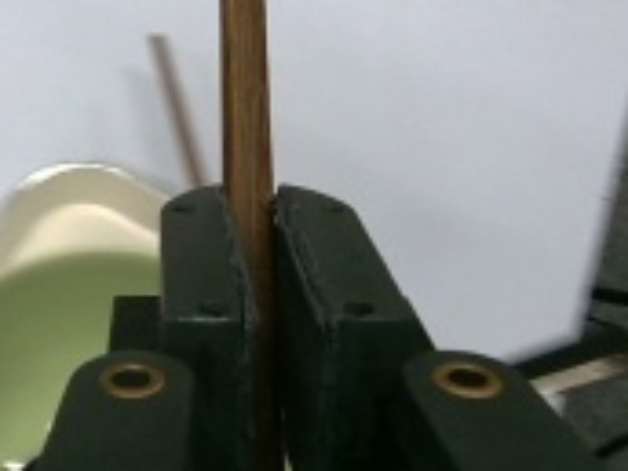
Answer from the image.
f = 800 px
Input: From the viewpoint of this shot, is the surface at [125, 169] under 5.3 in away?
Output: no
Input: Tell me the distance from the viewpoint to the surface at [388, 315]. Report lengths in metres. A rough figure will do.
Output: 0.08
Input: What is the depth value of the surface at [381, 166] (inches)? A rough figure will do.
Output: 13
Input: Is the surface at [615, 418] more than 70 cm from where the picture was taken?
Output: yes
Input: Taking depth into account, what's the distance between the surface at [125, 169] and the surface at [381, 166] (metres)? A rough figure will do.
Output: 0.10
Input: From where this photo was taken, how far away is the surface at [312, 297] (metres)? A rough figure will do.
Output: 0.08
